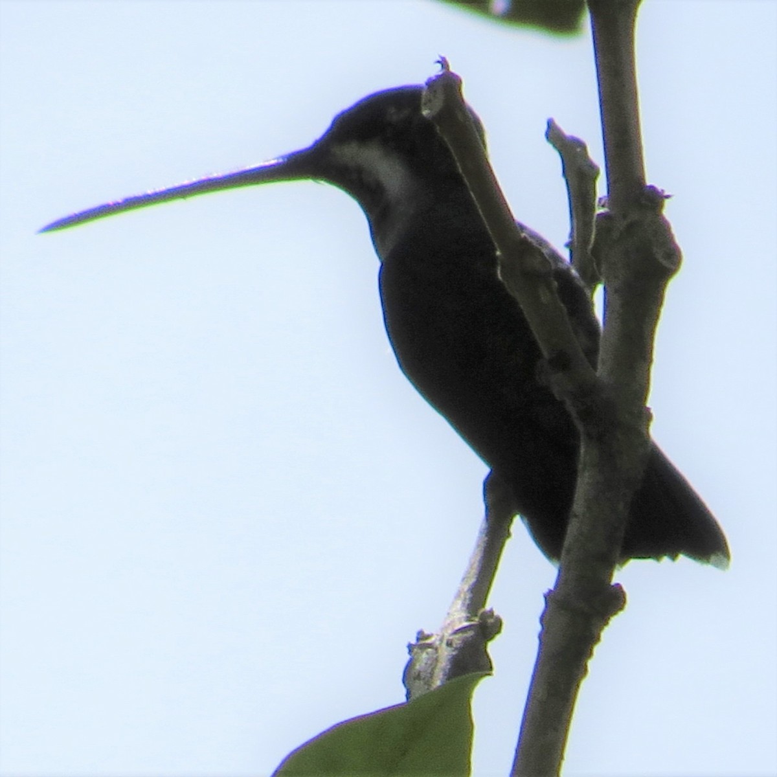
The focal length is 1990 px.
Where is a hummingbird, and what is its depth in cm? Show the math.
Position in the image: (465, 318)
Endpoints: (316, 141), (717, 566)
Apparent span = sqrt((717 - 316)^2 + (566 - 141)^2) = 584 px
Actual span ≈ 7.2 cm
Depth = focal length * actual span / apparent span = 1990 * 7.2 / 584 = 24.5 cm
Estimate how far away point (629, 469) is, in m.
0.177
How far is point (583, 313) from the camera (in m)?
0.243
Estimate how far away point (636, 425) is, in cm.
17.7
